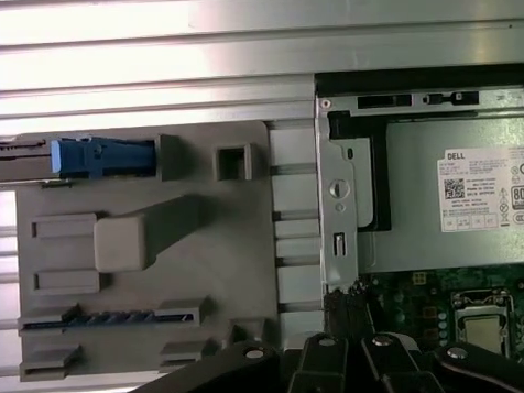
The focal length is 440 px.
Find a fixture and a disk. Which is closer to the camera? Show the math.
Fixture: at (232, 235), depth ≈ 37.1 cm
Disk: at (96, 157), depth ≈ 24.8 cm
Comparison: 24.8 < 37.1
Closer: disk
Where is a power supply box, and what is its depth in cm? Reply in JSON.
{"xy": [487, 235], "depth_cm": 22.4}
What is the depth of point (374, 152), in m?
0.212
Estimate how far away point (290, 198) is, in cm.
37.8
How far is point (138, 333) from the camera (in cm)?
36.4
